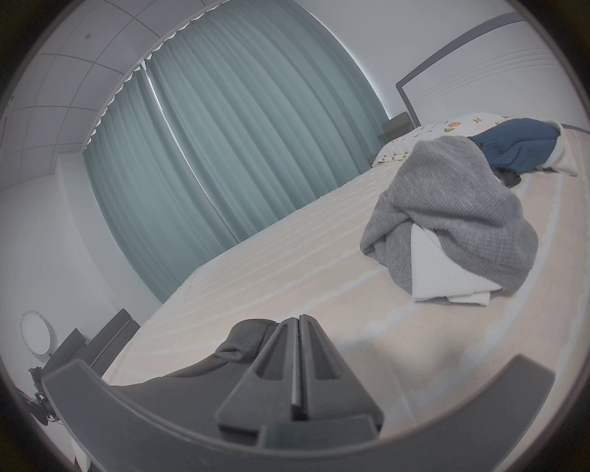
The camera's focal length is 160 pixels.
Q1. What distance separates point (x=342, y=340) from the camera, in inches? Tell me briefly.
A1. Measured from the camera, point (x=342, y=340) is 5.5 in away.

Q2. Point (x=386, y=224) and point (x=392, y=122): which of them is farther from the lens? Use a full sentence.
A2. Given point (x=386, y=224) and point (x=392, y=122), the farther one from the lens is point (x=392, y=122).

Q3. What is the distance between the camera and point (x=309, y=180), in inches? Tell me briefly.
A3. By my estimate, point (x=309, y=180) is 48.1 in from the camera.

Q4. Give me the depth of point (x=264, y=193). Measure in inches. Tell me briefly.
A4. Point (x=264, y=193) lies at roughly 49.2 in from the camera.

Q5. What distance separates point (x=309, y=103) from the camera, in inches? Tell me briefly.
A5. The camera sees point (x=309, y=103) at a depth of 40.8 in.

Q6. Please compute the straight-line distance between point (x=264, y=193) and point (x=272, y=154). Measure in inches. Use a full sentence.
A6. The real-world distance between point (x=264, y=193) and point (x=272, y=154) is approximately 12.4 in.

